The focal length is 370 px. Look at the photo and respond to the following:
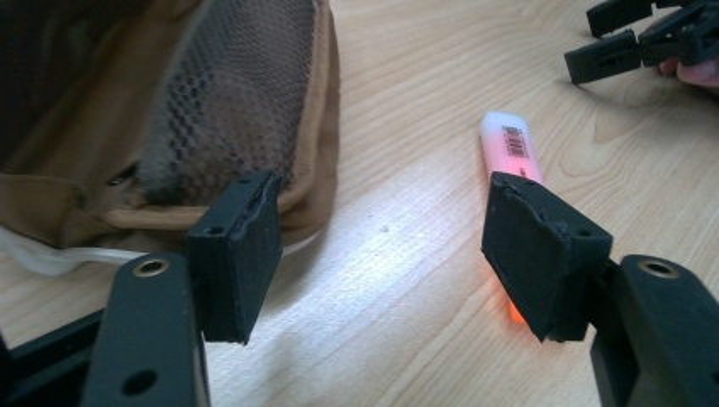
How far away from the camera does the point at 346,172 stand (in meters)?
0.185

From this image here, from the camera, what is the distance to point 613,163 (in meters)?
0.212

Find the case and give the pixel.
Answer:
(212, 102)

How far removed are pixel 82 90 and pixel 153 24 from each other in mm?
79

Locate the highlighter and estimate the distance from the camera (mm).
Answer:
(507, 148), 187 mm

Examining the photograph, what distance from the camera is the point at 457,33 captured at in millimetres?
291

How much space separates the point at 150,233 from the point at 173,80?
58 millimetres

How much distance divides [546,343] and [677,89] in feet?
0.829

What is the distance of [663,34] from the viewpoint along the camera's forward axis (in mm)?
211

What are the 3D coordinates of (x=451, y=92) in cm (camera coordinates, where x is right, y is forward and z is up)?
(6.0, 23.8, 7.2)

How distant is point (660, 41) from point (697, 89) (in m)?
0.103

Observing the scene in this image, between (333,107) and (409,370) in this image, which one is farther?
(333,107)

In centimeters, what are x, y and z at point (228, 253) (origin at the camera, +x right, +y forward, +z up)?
(-2.6, 7.2, -1.0)

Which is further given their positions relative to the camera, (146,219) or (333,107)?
(333,107)

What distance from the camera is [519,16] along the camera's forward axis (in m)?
0.323

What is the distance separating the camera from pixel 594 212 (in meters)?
0.187

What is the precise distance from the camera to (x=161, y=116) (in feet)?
0.403

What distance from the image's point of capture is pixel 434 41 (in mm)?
278

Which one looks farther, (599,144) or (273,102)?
(599,144)
